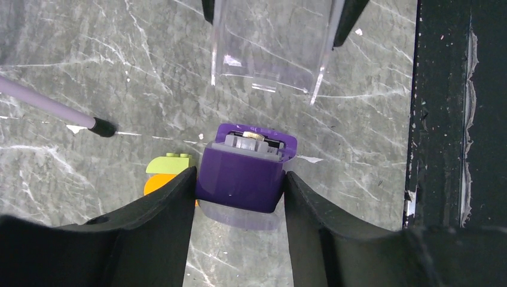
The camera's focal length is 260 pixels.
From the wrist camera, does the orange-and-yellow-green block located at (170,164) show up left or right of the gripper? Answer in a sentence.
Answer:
In the photo, the orange-and-yellow-green block located at (170,164) is found to the left of the gripper.
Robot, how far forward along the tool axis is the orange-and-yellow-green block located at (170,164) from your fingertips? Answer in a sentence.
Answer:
Along the gripper's pointing direction, the orange-and-yellow-green block located at (170,164) lies ahead of the fingertips by 8.2 centimetres.
